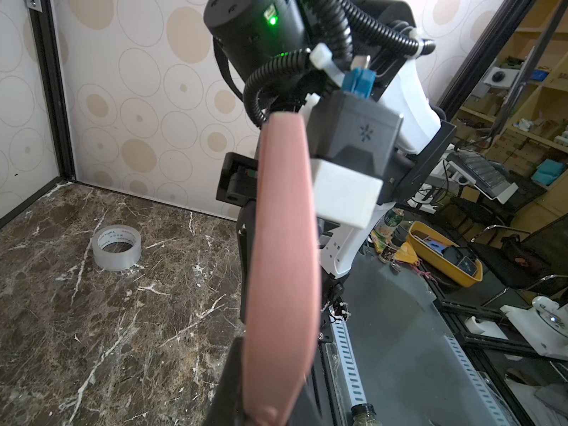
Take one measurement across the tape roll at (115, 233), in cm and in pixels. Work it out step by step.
Real size ≈ 10.4 cm
Edge pixels: (116, 224), (116, 270)
Apparent size = 270 - 224 = 46 px
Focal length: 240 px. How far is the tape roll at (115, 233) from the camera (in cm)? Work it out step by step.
Distance = focal length · real size / apparent size = 240 · 10.4 / 46 = 54.3 cm
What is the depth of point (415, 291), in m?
0.81
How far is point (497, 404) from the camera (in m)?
0.58
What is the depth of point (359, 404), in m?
0.45
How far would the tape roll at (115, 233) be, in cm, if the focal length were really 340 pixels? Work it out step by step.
Distance = focal length · real size / apparent size = 340 · 10.4 / 46 = 76.9 cm
